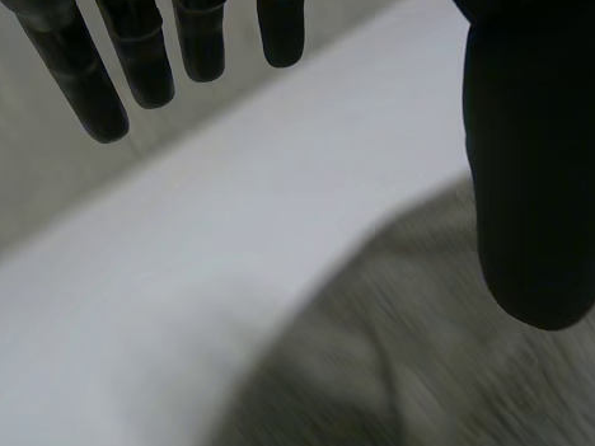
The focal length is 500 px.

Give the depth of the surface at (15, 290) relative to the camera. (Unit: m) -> 0.528 m
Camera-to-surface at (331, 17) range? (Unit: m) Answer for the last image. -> 0.767 m
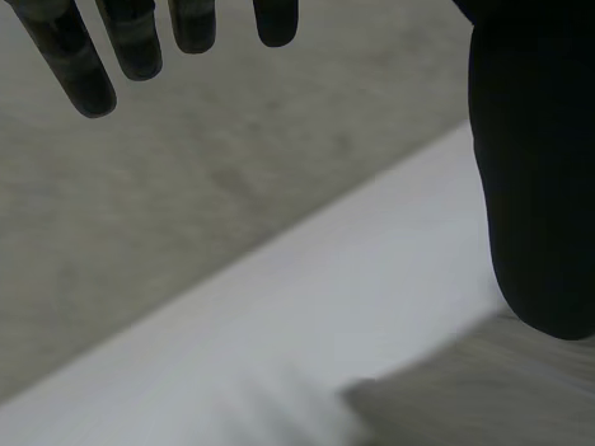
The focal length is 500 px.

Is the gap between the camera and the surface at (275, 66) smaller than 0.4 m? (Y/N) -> N
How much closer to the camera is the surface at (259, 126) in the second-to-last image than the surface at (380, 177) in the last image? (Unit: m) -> 0.113 m
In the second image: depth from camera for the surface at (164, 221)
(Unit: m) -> 0.651 m
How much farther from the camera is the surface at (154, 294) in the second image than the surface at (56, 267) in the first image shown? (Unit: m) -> 0.117 m
